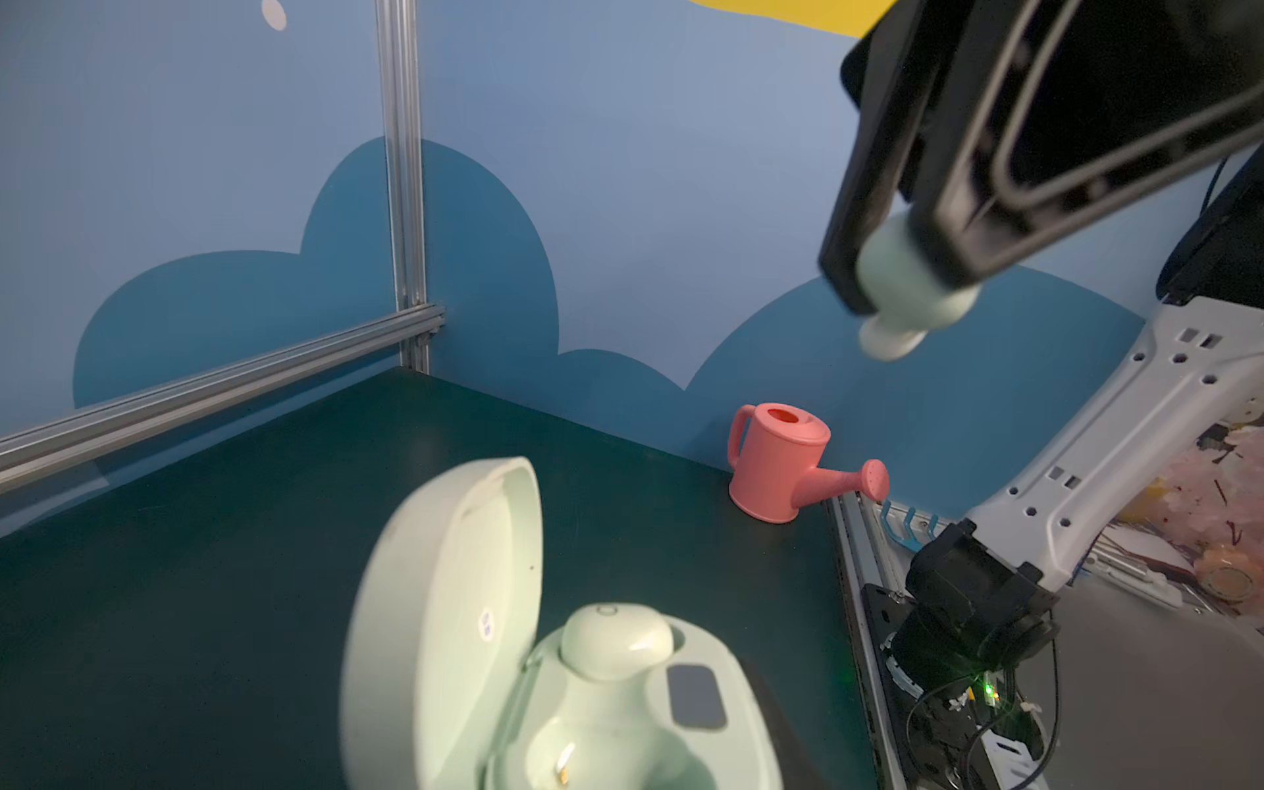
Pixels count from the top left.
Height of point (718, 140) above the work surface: 14.6 in
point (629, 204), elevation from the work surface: 11.3 in
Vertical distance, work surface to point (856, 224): 13.0 in
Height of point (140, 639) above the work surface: 0.0 in
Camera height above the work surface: 13.1 in
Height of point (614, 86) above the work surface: 15.7 in
